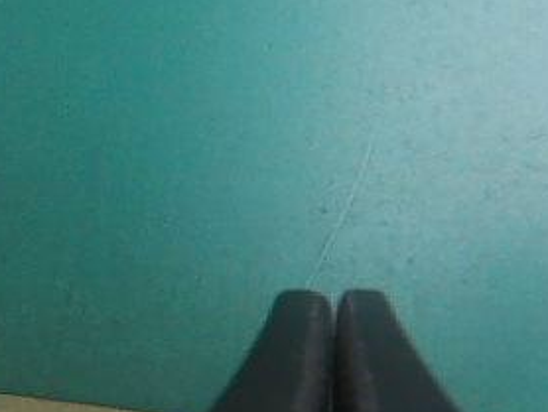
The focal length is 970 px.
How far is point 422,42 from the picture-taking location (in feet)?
0.99

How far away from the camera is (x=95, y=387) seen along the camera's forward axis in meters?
0.32

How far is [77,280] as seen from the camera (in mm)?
328

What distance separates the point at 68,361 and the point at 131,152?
70 millimetres

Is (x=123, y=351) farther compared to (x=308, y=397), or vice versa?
(x=123, y=351)

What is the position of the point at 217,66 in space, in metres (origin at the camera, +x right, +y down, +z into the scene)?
(-0.019, -0.046, 0.319)

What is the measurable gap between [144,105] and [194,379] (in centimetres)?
9.0

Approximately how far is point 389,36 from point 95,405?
0.15 meters

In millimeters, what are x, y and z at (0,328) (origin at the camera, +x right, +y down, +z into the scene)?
(-90, 40, 334)

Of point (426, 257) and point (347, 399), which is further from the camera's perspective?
point (426, 257)

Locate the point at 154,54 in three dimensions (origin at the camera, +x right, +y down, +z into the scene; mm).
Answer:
(-40, -51, 325)

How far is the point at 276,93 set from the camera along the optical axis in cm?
31.4

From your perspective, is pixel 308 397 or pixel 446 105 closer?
pixel 308 397

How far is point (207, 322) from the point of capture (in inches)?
12.43

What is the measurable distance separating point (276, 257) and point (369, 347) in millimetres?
209

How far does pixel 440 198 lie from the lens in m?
0.30

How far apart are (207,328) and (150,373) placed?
24mm

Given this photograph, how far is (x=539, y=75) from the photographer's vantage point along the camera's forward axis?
292mm

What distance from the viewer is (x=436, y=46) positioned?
0.30m

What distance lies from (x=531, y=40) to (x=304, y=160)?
80 millimetres

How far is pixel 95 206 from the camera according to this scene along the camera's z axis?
1.075 ft
